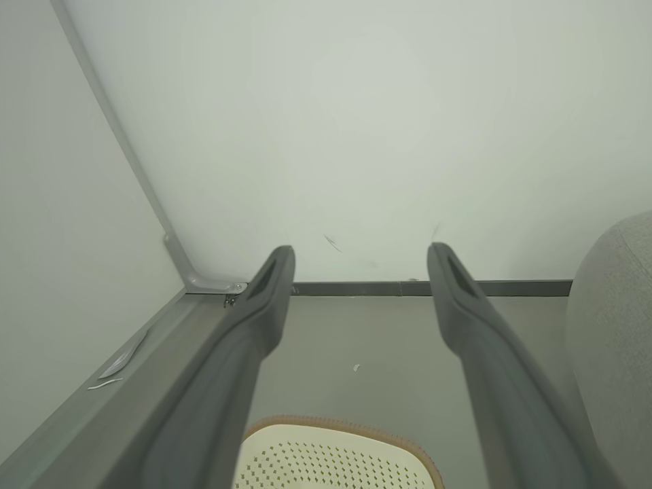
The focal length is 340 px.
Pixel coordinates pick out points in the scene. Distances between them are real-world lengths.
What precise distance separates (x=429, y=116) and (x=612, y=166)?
12.84 inches

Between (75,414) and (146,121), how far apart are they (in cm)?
66.7

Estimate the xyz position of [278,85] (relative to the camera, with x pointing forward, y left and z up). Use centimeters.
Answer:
(65.6, 9.1, 31.0)

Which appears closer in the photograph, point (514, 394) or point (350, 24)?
point (514, 394)

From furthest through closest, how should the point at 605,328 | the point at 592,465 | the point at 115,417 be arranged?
the point at 115,417 > the point at 605,328 > the point at 592,465

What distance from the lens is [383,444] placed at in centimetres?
42.2

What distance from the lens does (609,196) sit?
1.872 feet

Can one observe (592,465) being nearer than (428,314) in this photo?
Yes

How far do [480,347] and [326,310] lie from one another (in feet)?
2.667

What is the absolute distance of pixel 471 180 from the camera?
25.04 inches

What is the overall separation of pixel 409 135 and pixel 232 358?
2.055ft

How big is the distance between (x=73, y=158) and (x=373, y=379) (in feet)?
2.595

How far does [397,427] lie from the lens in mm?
569

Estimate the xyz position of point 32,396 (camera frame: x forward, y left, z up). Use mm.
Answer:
(647, 563, -293)

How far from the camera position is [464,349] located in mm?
79

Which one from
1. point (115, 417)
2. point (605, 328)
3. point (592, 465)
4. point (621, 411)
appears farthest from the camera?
point (115, 417)

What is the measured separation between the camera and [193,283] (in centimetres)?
99.1

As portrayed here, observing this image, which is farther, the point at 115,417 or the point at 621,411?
the point at 115,417

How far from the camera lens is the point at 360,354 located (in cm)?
72.3

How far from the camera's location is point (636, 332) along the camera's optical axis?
0.294m

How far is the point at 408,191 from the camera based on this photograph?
0.687 metres

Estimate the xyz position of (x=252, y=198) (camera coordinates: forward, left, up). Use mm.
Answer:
(821, 177, 110)

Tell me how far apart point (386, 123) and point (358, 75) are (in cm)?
9.9
